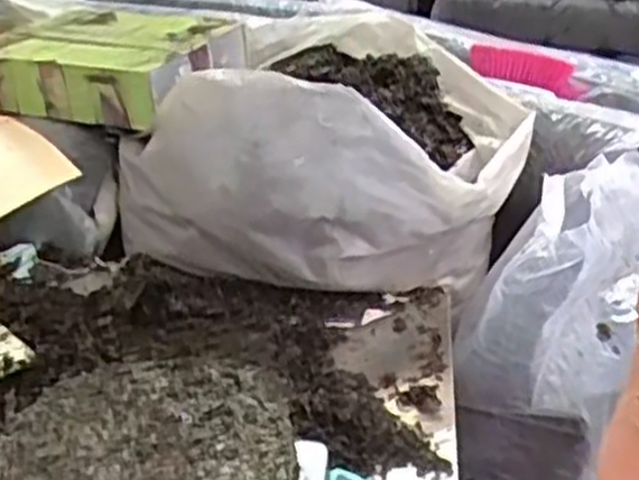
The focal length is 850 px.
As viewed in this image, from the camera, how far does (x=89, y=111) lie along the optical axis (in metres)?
1.25

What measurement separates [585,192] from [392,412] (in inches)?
13.82

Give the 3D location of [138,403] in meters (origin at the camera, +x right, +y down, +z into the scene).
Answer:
(-0.136, 0.123, 0.649)

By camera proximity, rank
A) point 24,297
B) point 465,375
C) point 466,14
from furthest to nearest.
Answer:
point 466,14
point 24,297
point 465,375

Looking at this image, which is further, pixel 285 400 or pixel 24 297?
pixel 24 297

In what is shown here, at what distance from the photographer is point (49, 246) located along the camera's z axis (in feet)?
3.88

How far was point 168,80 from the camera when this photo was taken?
1.07 meters

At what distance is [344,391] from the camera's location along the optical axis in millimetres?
943

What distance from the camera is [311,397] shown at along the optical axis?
920 millimetres

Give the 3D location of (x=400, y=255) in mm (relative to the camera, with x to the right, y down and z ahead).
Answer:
(100, 19, 1047)

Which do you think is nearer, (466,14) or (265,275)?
(265,275)

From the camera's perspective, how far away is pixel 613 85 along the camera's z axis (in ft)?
4.69

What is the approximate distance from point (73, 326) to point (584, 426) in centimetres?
61.6

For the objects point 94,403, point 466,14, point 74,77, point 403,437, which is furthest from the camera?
point 466,14

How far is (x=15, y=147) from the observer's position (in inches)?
48.93

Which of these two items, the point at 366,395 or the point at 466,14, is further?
the point at 466,14

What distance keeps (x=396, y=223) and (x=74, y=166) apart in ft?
1.74

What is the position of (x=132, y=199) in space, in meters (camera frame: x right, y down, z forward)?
(-0.248, -0.055, 1.143)

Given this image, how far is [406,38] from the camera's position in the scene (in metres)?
1.38

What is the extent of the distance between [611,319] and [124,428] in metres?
0.71

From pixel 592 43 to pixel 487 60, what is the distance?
1296mm

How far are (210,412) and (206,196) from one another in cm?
46.4

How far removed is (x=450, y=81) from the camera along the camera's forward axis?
130.0 centimetres
